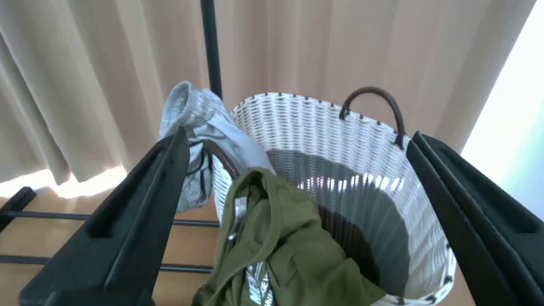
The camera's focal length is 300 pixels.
By my estimate, the point at (x=489, y=156) is 872 mm from the camera.
Checking the point at (x=244, y=152) against the point at (x=411, y=66), the one with less depth is the point at (x=244, y=152).
From where the picture was taken, the point at (x=511, y=102) is about 807 mm away.
The point at (x=536, y=36) lies at roughly 739 mm from the camera.
